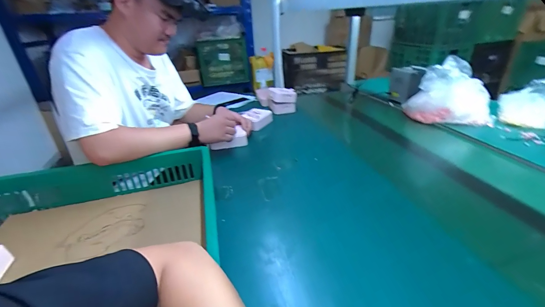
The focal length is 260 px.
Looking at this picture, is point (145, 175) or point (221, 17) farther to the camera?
point (221, 17)

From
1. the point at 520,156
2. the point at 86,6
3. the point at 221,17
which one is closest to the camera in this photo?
the point at 520,156

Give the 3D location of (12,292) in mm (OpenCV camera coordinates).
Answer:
(-200, 107, 201)

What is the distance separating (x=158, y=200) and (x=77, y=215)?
203 millimetres

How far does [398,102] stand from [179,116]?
1.011 metres

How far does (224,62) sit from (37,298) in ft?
7.984

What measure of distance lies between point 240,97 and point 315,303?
117.4 cm

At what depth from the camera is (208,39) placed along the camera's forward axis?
7.671 ft

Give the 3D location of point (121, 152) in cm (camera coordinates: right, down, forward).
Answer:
(-40.6, -0.3, 70.0)

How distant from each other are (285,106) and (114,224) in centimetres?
77.5

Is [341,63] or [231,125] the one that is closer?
[231,125]

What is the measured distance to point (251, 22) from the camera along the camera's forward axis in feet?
7.904

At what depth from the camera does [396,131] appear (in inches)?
42.78

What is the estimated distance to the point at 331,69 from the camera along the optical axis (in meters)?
2.541

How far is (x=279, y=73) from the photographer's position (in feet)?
4.674

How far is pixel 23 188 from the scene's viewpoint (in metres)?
0.677

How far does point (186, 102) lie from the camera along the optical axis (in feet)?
3.730

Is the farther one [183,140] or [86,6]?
[86,6]

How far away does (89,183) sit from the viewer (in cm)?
71.3

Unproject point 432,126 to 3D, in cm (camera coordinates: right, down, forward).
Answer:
(62.3, -10.6, 101.6)

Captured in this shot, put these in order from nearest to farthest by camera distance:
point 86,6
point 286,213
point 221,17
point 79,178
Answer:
point 286,213 → point 79,178 → point 86,6 → point 221,17

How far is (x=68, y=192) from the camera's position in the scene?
0.714 metres

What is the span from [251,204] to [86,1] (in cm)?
237.0
